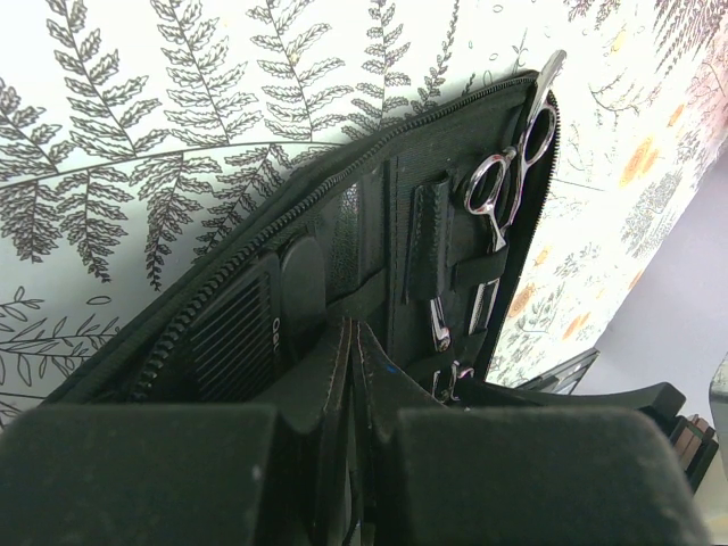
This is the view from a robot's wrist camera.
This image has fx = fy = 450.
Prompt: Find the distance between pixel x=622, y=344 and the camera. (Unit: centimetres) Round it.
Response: 71 centimetres

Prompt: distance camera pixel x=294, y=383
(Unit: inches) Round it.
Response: 4 inches

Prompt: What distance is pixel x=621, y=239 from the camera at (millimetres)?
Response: 442 millimetres

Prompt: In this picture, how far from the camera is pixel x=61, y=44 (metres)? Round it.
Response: 0.07 metres

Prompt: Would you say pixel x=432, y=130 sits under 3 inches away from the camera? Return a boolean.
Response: false

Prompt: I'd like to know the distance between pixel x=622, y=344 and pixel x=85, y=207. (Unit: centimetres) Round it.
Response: 80 centimetres

